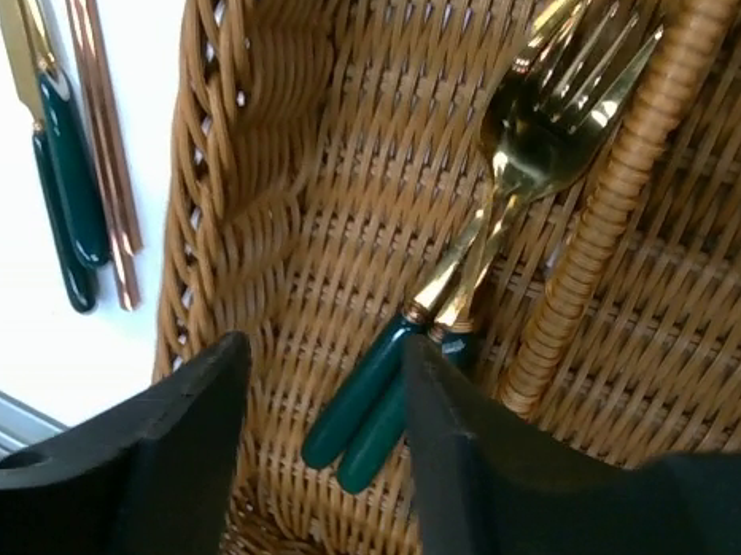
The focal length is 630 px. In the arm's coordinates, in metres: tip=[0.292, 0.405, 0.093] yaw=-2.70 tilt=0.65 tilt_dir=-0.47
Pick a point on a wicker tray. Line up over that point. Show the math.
Wicker tray: at (353, 26)
Spot straight below the gripper: (416, 260)
Error right in the picture: about -0.021 m
Error up in the picture: about 0.072 m
Picture right, in the arm's axes = (cos(yaw), sin(yaw)) = (cos(-2.70), sin(-2.70)) = (-0.904, -0.427)
Picture up, in the arm's axes = (-sin(yaw), cos(yaw)) = (0.427, -0.904)
Move = error right * picture right + error up * picture up = -0.021 * (-0.904, -0.427) + 0.072 * (0.427, -0.904) = (0.050, -0.056) m
Goal = tip + move = (0.292, 0.405) + (0.050, -0.056) = (0.342, 0.349) m
Length of the move = sqrt(0.050^2 + (-0.056)^2) = 0.075 m
Lined up already (within 0.02 m)? 0.075 >= 0.02, so no
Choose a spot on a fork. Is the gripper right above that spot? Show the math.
Fork: at (547, 121)
Spot straight below the gripper: (416, 260)
Error right in the picture: about 0.038 m
Error up in the picture: about 0.048 m
Picture right, in the arm's axes = (cos(yaw), sin(yaw)) = (cos(-2.70), sin(-2.70)) = (-0.904, -0.427)
Picture up, in the arm's axes = (-sin(yaw), cos(yaw)) = (0.427, -0.904)
Move = error right * picture right + error up * picture up = 0.038 * (-0.904, -0.427) + 0.048 * (0.427, -0.904) = (-0.014, -0.060) m
Goal = tip + move = (0.292, 0.405) + (-0.014, -0.060) = (0.278, 0.345) m
Length of the move = sqrt((-0.014)^2 + (-0.060)^2) = 0.062 m
Lined up (within 0.02 m)? 0.062 >= 0.02, so no
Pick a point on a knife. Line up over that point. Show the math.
Knife: at (81, 287)
Spot straight below the gripper: (416, 260)
Error right in the picture: about -0.154 m
Error up in the picture: about -0.037 m
Picture right, in the arm's axes = (cos(yaw), sin(yaw)) = (cos(-2.70), sin(-2.70)) = (-0.904, -0.427)
Picture up, in the arm's axes = (-sin(yaw), cos(yaw)) = (0.427, -0.904)
Move = error right * picture right + error up * picture up = -0.154 * (-0.904, -0.427) + (-0.037) * (0.427, -0.904) = (0.123, 0.099) m
Goal = tip + move = (0.292, 0.405) + (0.123, 0.099) = (0.415, 0.504) m
Length of the move = sqrt(0.123^2 + 0.099^2) = 0.158 m
Lined up already (within 0.02 m)? 0.158 >= 0.02, so no
